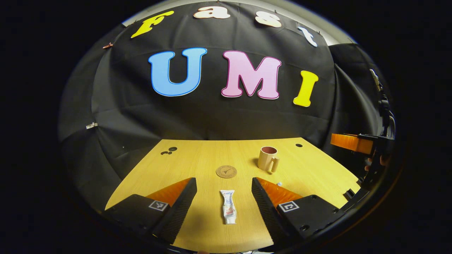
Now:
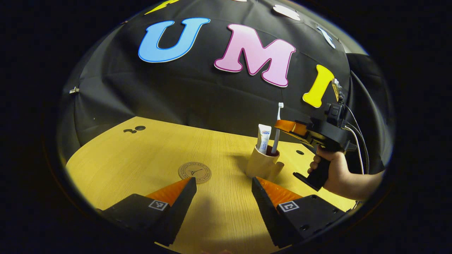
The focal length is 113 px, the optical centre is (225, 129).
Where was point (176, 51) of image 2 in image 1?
[189, 85]
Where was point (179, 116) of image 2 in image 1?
[200, 134]
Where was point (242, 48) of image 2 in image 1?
[239, 75]
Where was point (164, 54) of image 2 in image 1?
[179, 88]
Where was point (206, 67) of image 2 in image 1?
[214, 95]
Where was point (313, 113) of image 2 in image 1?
[305, 111]
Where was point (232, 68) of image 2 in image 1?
[235, 94]
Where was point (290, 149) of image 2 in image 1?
[291, 144]
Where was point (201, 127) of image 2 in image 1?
[219, 139]
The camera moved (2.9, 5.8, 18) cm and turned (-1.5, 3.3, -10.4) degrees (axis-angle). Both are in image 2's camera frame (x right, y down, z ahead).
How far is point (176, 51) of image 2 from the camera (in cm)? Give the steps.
In image 1: (189, 85)
Lens distortion: too large to triangulate
Depth ~ 33.3 cm
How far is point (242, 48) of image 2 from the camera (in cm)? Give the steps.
In image 1: (239, 75)
Lens distortion: too large to triangulate
Depth ~ 35.5 cm
